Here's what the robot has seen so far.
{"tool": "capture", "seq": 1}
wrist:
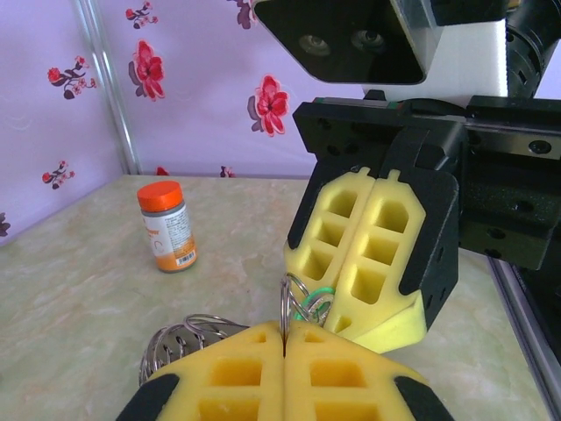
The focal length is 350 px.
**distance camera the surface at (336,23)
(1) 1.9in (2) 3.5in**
(2) 3.5in

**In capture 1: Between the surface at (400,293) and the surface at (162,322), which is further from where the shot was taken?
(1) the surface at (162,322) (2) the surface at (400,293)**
(1) the surface at (162,322)

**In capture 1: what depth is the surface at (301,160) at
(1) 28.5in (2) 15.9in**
(1) 28.5in

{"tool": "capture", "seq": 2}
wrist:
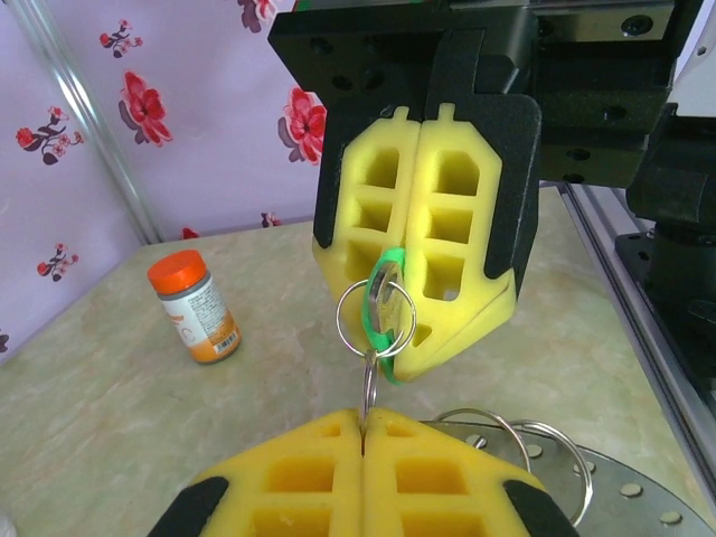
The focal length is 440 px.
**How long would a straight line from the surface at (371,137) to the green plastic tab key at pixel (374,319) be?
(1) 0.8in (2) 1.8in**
(2) 1.8in

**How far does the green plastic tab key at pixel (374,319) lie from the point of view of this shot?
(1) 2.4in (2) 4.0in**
(2) 4.0in

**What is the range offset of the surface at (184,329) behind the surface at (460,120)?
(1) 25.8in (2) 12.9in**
(2) 12.9in

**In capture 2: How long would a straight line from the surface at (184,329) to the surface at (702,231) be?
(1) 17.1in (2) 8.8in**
(1) 17.1in

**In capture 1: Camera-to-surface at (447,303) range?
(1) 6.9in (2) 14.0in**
(2) 14.0in

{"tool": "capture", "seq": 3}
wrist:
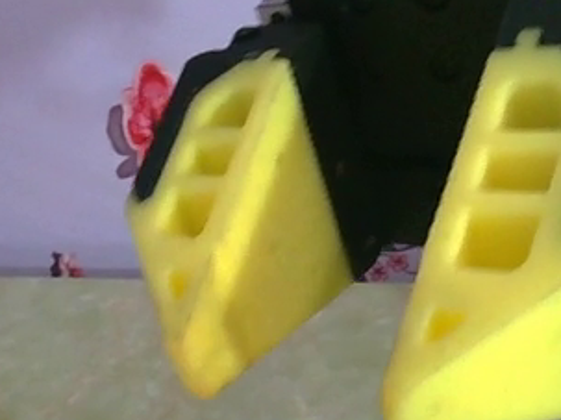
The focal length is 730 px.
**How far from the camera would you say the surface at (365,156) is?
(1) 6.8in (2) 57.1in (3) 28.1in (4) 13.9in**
(1) 6.8in

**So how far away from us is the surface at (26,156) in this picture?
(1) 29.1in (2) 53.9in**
(1) 29.1in

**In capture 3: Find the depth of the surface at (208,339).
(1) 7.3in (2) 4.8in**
(2) 4.8in

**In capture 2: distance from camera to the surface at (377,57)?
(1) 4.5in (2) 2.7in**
(1) 4.5in

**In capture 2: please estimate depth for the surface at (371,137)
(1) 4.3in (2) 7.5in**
(1) 4.3in

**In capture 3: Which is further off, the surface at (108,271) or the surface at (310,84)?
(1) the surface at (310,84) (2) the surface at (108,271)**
(2) the surface at (108,271)

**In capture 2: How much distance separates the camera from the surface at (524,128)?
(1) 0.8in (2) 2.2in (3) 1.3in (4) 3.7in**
(4) 3.7in

